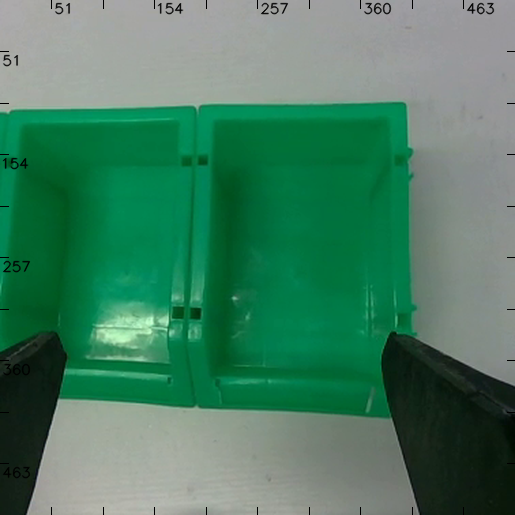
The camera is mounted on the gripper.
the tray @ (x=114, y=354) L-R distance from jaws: left: 2.9 inches
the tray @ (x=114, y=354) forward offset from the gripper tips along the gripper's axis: 4.7 inches
